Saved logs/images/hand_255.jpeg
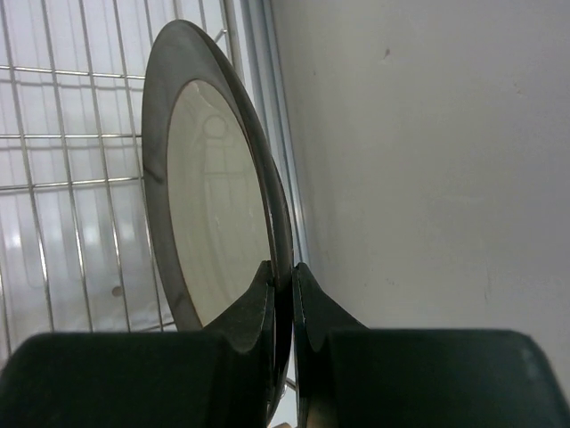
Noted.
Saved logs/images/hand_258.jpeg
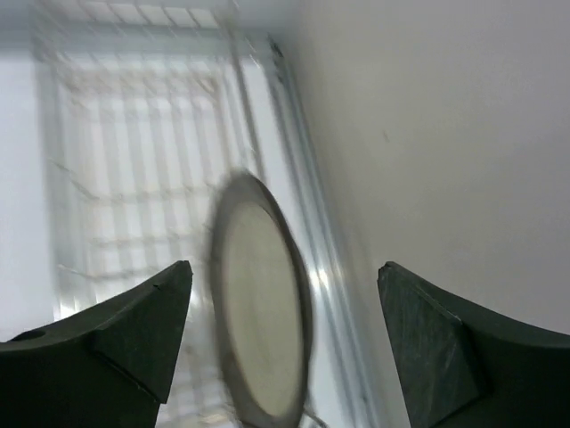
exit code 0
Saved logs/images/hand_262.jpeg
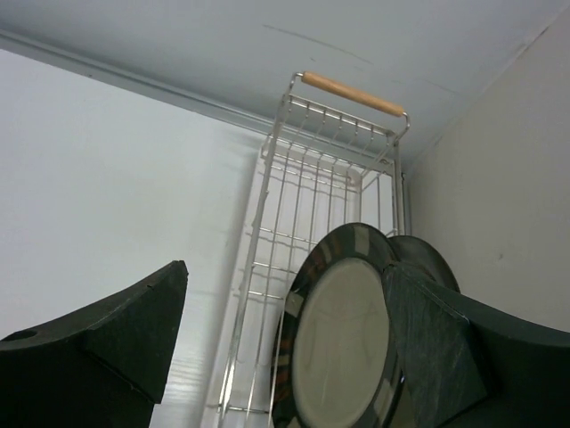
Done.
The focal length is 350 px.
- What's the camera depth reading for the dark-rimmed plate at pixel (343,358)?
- 313 millimetres
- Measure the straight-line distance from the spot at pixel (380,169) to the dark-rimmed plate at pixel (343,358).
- 423 millimetres
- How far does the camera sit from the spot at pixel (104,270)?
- 426 millimetres
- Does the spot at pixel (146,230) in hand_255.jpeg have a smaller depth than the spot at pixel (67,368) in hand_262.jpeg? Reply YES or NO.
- NO
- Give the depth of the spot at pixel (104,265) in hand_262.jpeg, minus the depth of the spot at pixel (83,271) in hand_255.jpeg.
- 127 millimetres
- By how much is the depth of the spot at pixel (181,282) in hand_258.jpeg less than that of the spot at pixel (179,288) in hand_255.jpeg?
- 122 millimetres
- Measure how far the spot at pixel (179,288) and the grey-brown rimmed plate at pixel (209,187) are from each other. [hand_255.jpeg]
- 90 millimetres
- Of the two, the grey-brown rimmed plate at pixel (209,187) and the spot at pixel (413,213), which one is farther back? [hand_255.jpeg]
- the spot at pixel (413,213)
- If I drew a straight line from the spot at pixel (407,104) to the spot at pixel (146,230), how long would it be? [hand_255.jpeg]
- 269 millimetres
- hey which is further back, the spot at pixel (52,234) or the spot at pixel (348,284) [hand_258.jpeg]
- the spot at pixel (348,284)
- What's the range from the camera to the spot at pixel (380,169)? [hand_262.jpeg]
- 656 millimetres
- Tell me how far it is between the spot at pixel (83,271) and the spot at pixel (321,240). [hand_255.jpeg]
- 267 millimetres
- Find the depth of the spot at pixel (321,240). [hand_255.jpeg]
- 453 millimetres
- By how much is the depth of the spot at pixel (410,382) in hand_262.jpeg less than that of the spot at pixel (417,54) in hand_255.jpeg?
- 180 millimetres
